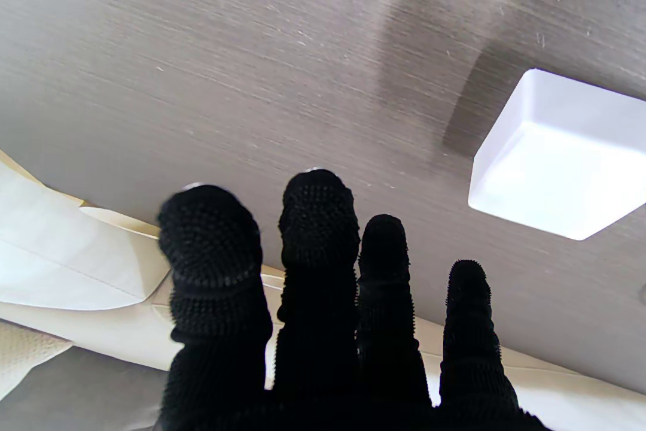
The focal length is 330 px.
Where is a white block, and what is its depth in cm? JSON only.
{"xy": [577, 141], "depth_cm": 10.9}
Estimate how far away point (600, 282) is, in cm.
23.3
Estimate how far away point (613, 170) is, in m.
0.11
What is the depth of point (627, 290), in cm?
23.2
